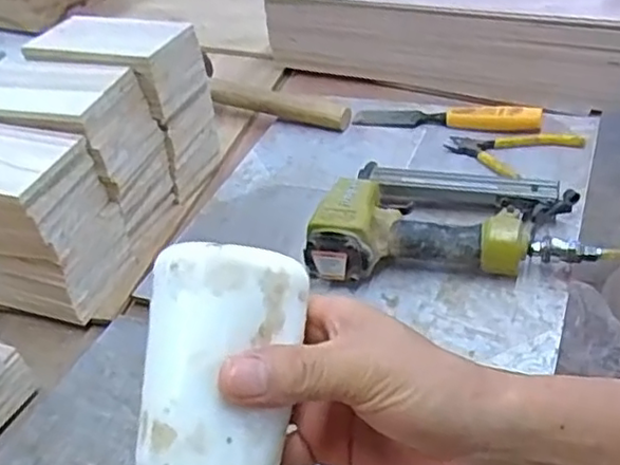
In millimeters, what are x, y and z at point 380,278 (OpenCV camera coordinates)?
(66, 43, 645)

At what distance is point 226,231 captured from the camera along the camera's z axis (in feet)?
2.449

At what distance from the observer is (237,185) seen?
0.809m

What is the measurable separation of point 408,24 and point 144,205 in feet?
1.337

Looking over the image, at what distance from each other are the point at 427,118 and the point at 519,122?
11.2 cm

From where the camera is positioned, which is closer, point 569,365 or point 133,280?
point 133,280

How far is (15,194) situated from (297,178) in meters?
0.318

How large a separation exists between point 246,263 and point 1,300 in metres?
0.508

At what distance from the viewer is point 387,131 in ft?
2.787

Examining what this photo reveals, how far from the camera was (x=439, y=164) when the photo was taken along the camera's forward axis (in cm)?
78.0

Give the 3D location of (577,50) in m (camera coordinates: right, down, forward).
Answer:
(0.315, -0.215, 0.793)

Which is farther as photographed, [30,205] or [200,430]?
[30,205]

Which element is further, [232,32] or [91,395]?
[232,32]

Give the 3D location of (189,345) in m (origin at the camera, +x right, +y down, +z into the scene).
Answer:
(-0.044, 0.041, 0.262)

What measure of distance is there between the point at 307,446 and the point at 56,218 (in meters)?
0.386

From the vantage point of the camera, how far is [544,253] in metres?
0.608

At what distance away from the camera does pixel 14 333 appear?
0.695m

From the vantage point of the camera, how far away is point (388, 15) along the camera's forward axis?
88.3cm

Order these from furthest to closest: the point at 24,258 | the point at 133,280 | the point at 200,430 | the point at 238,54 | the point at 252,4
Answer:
the point at 252,4, the point at 238,54, the point at 133,280, the point at 24,258, the point at 200,430

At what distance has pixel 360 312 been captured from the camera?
30.0 cm

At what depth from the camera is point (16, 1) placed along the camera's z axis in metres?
1.215

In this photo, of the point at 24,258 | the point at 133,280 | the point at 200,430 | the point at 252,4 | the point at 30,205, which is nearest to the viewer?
the point at 200,430

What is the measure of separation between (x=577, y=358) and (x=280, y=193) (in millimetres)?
826
